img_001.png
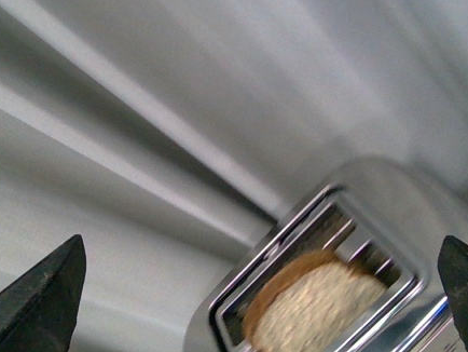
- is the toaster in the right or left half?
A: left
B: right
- B
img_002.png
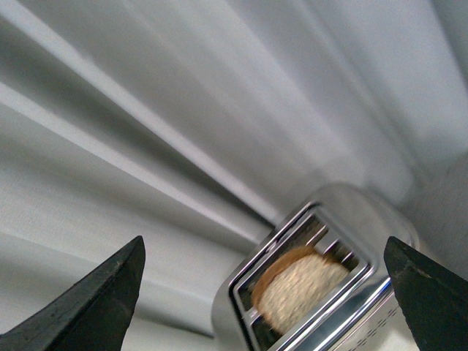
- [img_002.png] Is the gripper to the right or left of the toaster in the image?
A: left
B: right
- A
